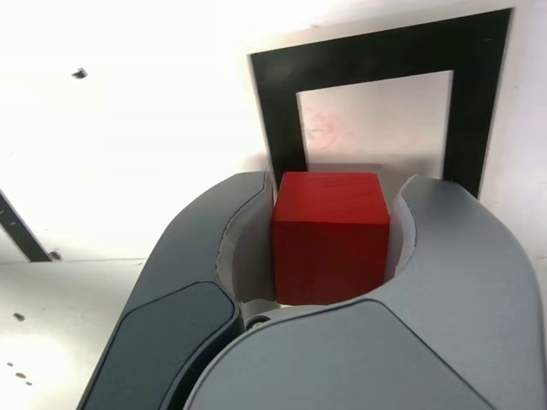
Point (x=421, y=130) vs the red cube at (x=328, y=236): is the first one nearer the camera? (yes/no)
no
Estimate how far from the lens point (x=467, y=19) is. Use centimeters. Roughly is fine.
12
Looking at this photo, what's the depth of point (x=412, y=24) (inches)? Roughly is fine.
5
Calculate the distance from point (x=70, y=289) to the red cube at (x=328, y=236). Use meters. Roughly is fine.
0.23
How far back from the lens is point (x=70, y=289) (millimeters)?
250
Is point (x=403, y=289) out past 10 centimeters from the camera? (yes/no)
no
